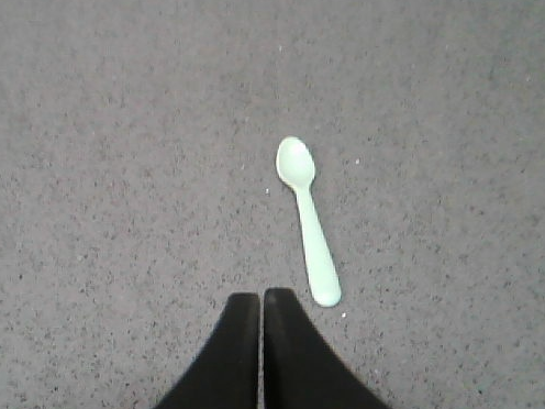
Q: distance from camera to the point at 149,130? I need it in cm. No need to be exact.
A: around 50 cm
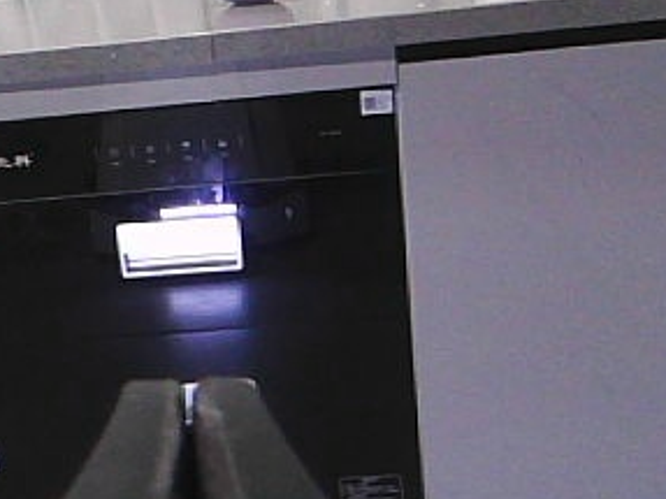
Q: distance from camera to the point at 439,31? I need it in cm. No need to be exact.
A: around 141 cm
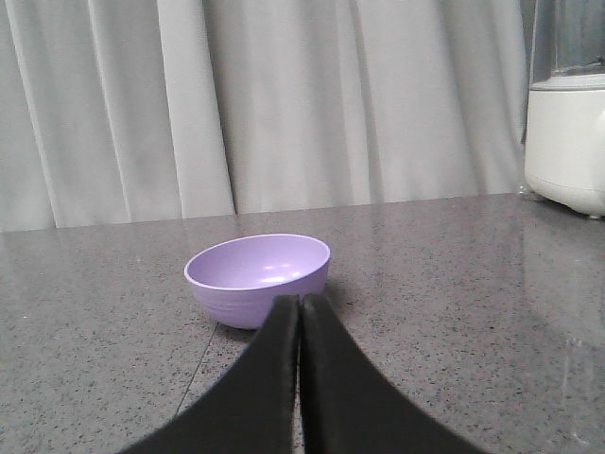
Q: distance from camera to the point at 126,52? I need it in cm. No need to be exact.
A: around 76 cm
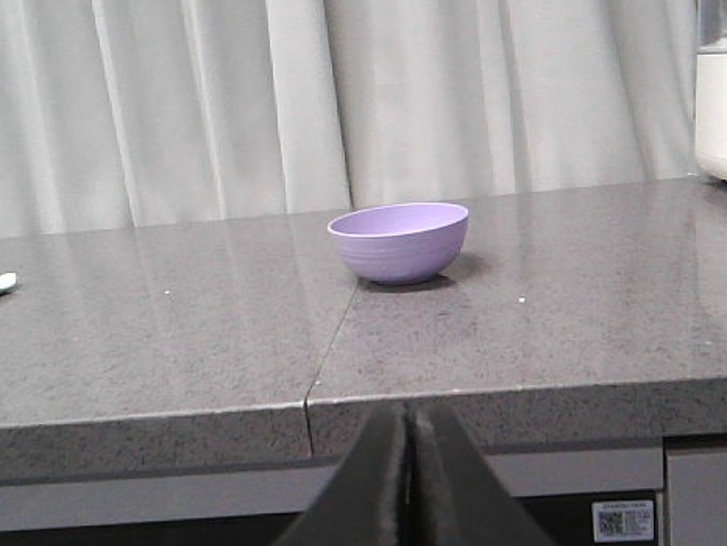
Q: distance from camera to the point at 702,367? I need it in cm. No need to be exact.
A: around 47 cm
